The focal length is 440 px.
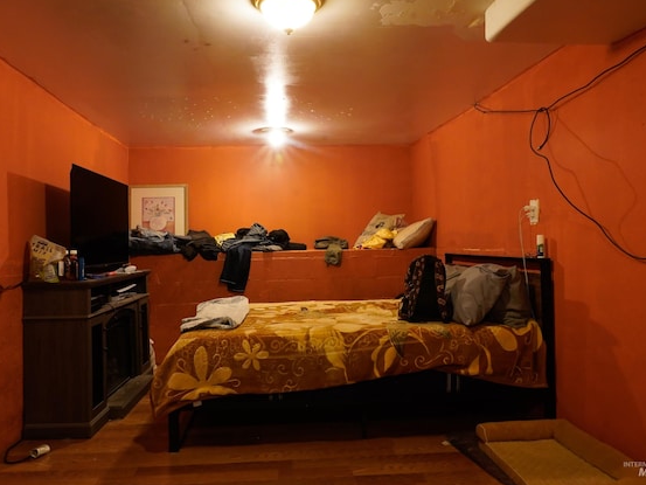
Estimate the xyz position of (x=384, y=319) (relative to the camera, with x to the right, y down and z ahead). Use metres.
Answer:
(0.39, 0.49, 2.83)

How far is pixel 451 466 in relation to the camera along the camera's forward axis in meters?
2.26

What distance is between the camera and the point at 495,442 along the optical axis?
242cm

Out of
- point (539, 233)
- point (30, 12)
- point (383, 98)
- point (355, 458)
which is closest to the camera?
point (30, 12)

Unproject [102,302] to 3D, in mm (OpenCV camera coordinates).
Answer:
(-1489, 402, 2927)

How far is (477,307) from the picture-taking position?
258 centimetres

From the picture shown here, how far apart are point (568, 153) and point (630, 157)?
407 millimetres

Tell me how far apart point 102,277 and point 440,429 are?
7.88 feet

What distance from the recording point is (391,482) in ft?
6.97

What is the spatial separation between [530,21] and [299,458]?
7.71 ft

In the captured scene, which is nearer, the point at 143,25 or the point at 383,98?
the point at 143,25

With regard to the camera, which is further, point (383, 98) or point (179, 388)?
point (383, 98)

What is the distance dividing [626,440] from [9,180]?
3.54m

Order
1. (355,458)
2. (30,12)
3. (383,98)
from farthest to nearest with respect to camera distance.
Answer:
(383,98) → (355,458) → (30,12)

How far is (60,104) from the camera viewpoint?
10.3 ft

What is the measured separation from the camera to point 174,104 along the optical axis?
3.33m

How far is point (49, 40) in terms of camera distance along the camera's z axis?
2226 mm

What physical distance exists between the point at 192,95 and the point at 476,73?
1.95 metres

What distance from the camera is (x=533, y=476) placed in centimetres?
207

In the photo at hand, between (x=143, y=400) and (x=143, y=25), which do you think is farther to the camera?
(x=143, y=400)

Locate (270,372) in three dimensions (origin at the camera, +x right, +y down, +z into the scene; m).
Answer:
(-0.29, 0.71, 2.42)

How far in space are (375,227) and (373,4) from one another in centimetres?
291

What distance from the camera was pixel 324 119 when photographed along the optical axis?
3.87 m
